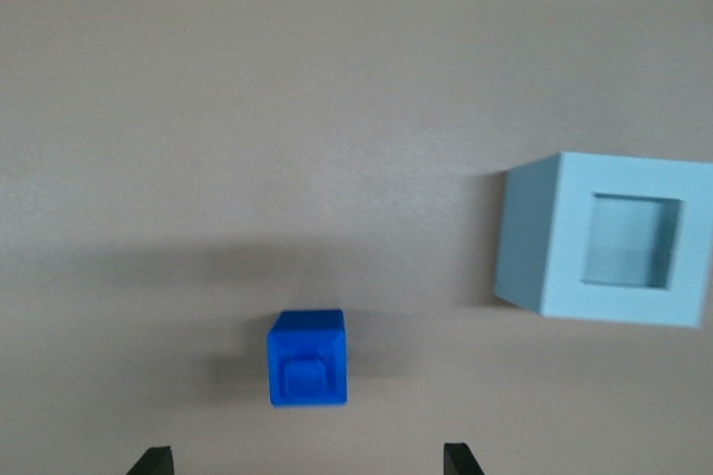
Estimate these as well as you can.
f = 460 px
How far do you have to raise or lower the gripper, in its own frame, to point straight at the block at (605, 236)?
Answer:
You'd move 6.7 centimetres up.
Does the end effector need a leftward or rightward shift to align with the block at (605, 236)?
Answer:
Easy: right.
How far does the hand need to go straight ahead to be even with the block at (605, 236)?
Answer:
11.5 centimetres ahead.
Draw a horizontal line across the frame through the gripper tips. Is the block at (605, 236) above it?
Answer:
Yes.
